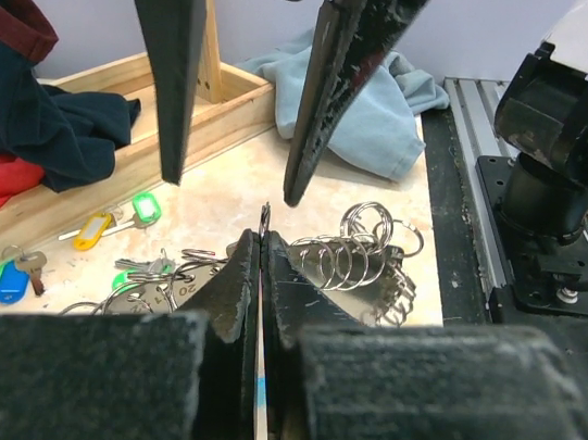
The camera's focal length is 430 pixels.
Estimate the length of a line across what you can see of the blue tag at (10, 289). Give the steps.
Physical size ≈ 3.1 cm
Edge pixels: (5, 303), (18, 270)
Size in pixels = sqrt((18 - 5)^2 + (303 - 270)^2) = 35 px
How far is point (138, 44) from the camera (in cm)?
70.5
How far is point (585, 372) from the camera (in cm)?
27.2
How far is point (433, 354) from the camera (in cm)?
3.2
